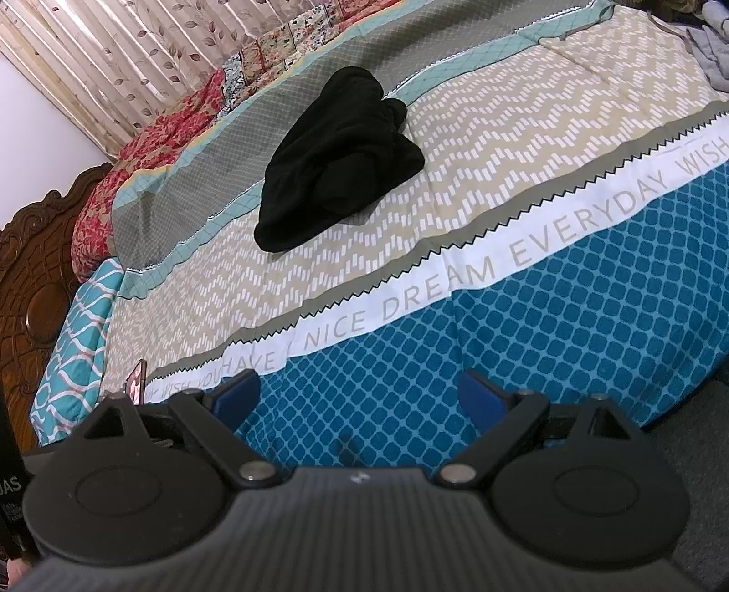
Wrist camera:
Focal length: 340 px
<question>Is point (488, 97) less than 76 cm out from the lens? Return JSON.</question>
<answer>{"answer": true}</answer>
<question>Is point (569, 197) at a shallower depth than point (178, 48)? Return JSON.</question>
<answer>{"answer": true}</answer>
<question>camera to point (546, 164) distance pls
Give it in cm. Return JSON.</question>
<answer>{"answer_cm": 23.3}</answer>
